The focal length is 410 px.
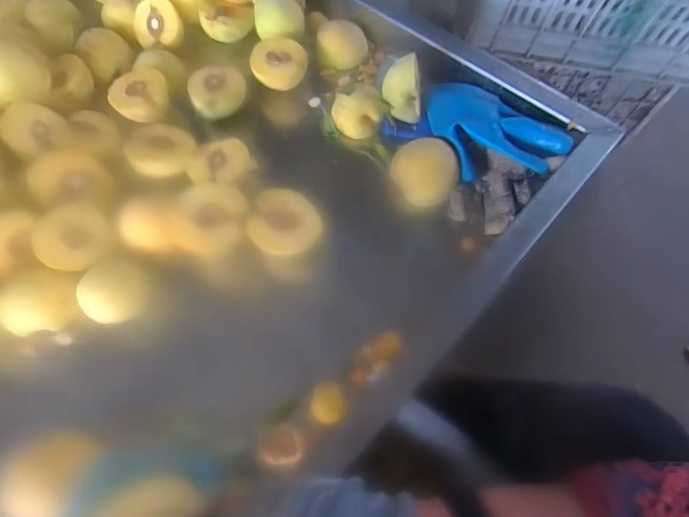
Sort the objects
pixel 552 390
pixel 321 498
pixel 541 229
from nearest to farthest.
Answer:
pixel 321 498 < pixel 541 229 < pixel 552 390

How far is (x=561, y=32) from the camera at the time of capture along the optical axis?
0.642m

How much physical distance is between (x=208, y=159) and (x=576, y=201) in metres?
1.091

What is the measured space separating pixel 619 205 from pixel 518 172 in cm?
115.0

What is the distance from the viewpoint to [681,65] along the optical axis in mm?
649

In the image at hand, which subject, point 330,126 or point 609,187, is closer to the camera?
point 330,126

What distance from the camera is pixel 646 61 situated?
66.4cm

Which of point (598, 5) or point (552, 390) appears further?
point (598, 5)

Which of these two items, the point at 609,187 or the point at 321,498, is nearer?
the point at 321,498

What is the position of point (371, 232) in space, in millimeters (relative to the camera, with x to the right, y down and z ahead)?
(28, -26, 422)

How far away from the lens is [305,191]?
43.8 centimetres

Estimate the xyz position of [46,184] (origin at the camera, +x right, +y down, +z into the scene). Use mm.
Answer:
(-300, -74, 411)

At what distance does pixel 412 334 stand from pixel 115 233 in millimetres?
298

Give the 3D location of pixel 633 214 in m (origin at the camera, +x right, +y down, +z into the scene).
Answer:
(0.898, -0.137, 1.266)

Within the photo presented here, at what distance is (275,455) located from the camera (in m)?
0.322

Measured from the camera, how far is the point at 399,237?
1.369ft

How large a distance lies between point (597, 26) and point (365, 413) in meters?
0.672

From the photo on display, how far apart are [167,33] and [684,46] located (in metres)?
0.751

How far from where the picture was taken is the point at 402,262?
0.395 meters

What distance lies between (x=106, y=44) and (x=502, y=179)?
504 millimetres

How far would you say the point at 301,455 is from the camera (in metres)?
0.323

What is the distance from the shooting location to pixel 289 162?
0.453 m

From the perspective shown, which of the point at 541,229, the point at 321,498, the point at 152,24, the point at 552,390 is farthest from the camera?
the point at 152,24
